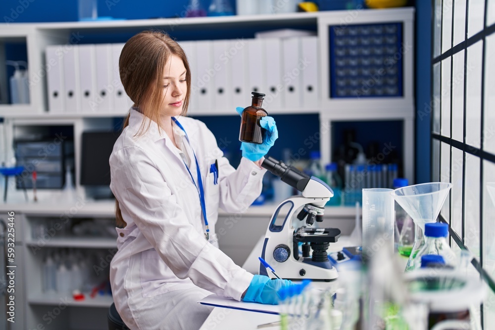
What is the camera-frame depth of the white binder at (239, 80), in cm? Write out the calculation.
Edge pixels: (238, 39), (241, 106)
True size across the view ~ 36.0 cm
Size in the image = sqrt((241 - 238)**2 + (106 - 39)**2) = 67 px
Focal length ~ 490 px
Distance = focal length * true size / size in the image = 490 * 36.0 / 67 = 263.3 cm
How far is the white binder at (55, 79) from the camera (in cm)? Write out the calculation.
Edge pixels: (54, 45), (55, 113)
True size across the view ~ 38.8 cm
Size in the image = sqrt((55 - 54)**2 + (113 - 45)**2) = 68 px
Distance = focal length * true size / size in the image = 490 * 38.8 / 68 = 279.6 cm
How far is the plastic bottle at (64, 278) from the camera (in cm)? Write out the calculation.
Edge pixels: (63, 262), (63, 293)
True size across the view ~ 17.6 cm
Size in the image = 293 - 262 = 31 px
Distance = focal length * true size / size in the image = 490 * 17.6 / 31 = 278.2 cm
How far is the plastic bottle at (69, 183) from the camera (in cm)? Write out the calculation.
Edge pixels: (66, 165), (70, 202)
True size across the view ~ 21.7 cm
Size in the image = sqrt((70 - 66)**2 + (202 - 165)**2) = 37 px
Distance = focal length * true size / size in the image = 490 * 21.7 / 37 = 287.4 cm
